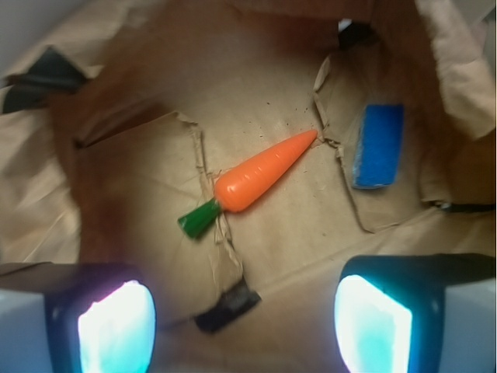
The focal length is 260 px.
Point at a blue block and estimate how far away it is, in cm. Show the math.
Location: (380, 141)
Opposite edges: (358, 142), (400, 150)
Size in pixels = √((400 − 358)² + (150 − 142)²) = 43 px
Real size ≈ 2.9 cm
Distance = focal length × real size / size in pixels = 260 × 2.9 / 43 = 17.5 cm
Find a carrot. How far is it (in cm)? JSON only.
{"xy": [245, 182], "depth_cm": 18.3}
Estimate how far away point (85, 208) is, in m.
0.203
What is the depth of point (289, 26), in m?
0.201
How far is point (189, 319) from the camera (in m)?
0.191
